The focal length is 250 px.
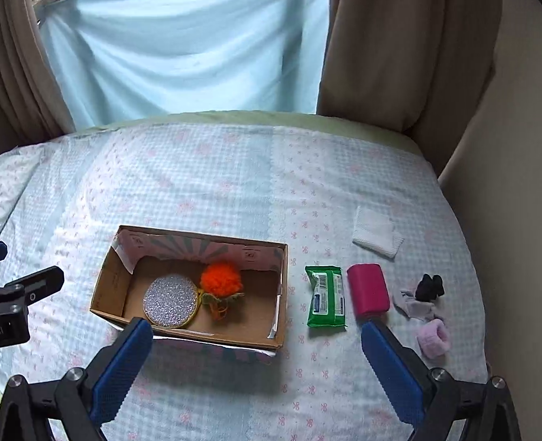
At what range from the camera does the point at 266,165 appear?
647mm

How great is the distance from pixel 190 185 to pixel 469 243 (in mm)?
916

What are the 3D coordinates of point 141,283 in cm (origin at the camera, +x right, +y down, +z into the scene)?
(-25.9, 12.1, 43.7)

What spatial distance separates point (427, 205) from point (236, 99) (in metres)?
0.863

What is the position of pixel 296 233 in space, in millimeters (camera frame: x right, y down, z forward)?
(55, 26, 531)

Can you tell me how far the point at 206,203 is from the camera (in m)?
0.571

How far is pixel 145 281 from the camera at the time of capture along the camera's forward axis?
44.2cm

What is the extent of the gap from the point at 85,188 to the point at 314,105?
2.997 ft

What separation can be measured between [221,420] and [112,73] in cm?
132.2

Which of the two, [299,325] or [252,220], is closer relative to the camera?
[299,325]

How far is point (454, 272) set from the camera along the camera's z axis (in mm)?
477

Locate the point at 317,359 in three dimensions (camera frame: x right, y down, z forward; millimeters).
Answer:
(85, 236, 378)

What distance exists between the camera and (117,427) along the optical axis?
263mm

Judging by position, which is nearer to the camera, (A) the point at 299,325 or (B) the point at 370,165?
(A) the point at 299,325

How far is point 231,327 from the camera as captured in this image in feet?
1.334

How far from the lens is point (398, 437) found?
0.888 feet

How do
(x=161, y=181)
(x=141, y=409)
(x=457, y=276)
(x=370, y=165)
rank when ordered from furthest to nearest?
(x=370, y=165)
(x=161, y=181)
(x=457, y=276)
(x=141, y=409)

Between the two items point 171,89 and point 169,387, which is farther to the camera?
point 171,89

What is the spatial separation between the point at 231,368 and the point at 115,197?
0.526 metres

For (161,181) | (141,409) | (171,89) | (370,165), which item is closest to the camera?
(141,409)

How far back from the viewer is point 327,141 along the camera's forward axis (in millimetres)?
716

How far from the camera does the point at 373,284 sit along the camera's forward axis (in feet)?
1.402

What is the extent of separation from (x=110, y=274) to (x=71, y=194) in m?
0.435
